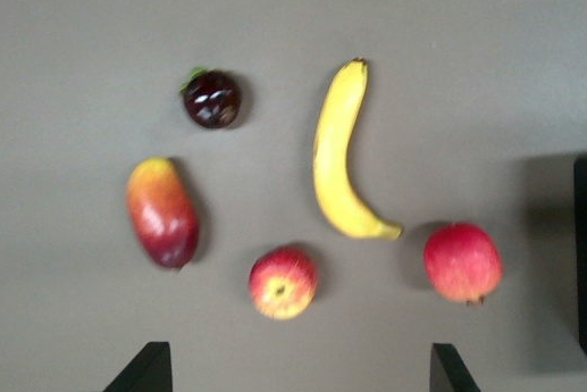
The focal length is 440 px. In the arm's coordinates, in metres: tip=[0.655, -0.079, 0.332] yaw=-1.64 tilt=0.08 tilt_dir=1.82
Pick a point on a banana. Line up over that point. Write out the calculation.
Banana: at (349, 215)
Spot straight below the gripper: (340, 226)
Error right in the image ≈ 0.009 m
Error up in the image ≈ 0.013 m
Image right, in the arm's axes = (cos(yaw), sin(yaw)) = (cos(-1.64), sin(-1.64)) = (-0.069, -0.998)
Image up, in the arm's axes = (-sin(yaw), cos(yaw)) = (0.998, -0.069)
Move = error right × image right + error up × image up = 0.009 × (-0.069, -0.998) + 0.013 × (0.998, -0.069) = (0.012, -0.010) m
Goal = tip + move = (0.655, -0.079) + (0.012, -0.010) = (0.667, -0.089) m
Length of the move = √(0.012² + (-0.010)²) = 0.016 m
Lined up before moving (within 0.02 m)? 0.016 < 0.02, so yes
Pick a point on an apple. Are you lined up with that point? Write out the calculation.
Apple: at (283, 277)
Spot straight below the gripper: (340, 226)
Error right in the image ≈ -0.057 m
Error up in the image ≈ -0.046 m
Image right, in the arm's axes = (cos(yaw), sin(yaw)) = (cos(-1.64), sin(-1.64)) = (-0.069, -0.998)
Image up, in the arm's axes = (-sin(yaw), cos(yaw)) = (0.998, -0.069)
Move = error right × image right + error up × image up = -0.057 × (-0.069, -0.998) + (-0.046) × (0.998, -0.069) = (-0.042, 0.060) m
Goal = tip + move = (0.655, -0.079) + (-0.042, 0.060) = (0.613, -0.019) m
Length of the move = √((-0.042)² + 0.060²) = 0.073 m
Lined up (within 0.02 m)? 0.073 ≥ 0.02, so no
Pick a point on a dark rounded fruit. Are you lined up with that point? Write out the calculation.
Dark rounded fruit: at (212, 93)
Spot straight below the gripper: (340, 226)
Error right in the image ≈ -0.123 m
Error up in the image ≈ 0.138 m
Image right, in the arm's axes = (cos(yaw), sin(yaw)) = (cos(-1.64), sin(-1.64)) = (-0.069, -0.998)
Image up, in the arm's axes = (-sin(yaw), cos(yaw)) = (0.998, -0.069)
Move = error right × image right + error up × image up = -0.123 × (-0.069, -0.998) + 0.138 × (0.998, -0.069) = (0.146, 0.113) m
Goal = tip + move = (0.655, -0.079) + (0.146, 0.113) = (0.801, 0.034) m
Length of the move = √(0.146² + 0.113²) = 0.185 m
Lined up (within 0.02 m)? 0.185 ≥ 0.02, so no
